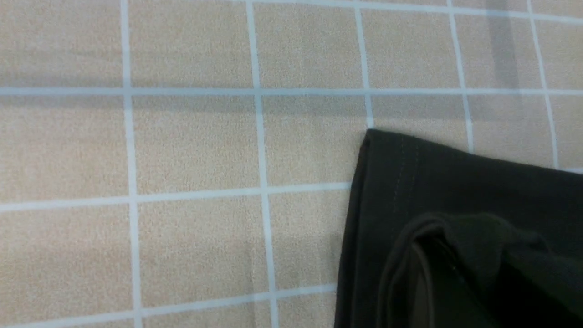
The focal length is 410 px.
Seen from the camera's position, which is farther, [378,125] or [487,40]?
[487,40]

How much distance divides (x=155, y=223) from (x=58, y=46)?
0.230ft

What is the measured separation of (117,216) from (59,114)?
0.040 metres

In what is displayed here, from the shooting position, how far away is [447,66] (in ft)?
0.601

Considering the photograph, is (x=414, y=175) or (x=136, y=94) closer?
(x=136, y=94)

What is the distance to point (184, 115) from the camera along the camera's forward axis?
15.0cm

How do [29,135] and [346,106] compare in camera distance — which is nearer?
[29,135]

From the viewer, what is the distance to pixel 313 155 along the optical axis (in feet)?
0.527

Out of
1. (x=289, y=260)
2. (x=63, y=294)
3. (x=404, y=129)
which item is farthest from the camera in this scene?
(x=404, y=129)

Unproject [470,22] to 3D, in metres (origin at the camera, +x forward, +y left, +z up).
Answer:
(0.190, -0.082, 0.068)

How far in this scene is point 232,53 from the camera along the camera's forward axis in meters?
0.159

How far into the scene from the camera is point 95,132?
14.2 centimetres

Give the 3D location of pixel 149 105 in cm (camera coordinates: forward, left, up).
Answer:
(14.7, 5.1, 2.3)

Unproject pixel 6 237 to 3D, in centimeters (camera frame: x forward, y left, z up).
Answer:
(13.0, 9.0, -2.2)

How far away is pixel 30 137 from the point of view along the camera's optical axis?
0.136 m

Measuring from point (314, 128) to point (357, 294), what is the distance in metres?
0.065

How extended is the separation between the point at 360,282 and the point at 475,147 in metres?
0.079

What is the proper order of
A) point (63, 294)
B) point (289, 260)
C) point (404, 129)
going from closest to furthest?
point (63, 294) < point (289, 260) < point (404, 129)

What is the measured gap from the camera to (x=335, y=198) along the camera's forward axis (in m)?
0.160

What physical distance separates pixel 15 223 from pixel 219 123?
7.3 centimetres

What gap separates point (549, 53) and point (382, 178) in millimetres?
113

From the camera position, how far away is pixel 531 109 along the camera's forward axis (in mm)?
192

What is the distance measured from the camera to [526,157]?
0.187 m
